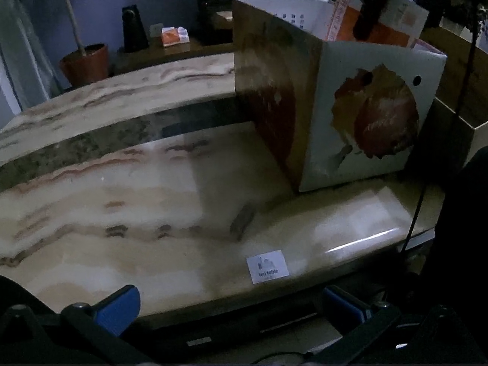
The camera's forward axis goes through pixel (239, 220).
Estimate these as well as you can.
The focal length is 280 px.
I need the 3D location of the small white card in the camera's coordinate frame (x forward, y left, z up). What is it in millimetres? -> (315, -42, -47)
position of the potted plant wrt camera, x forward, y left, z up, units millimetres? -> (982, 647, 708)
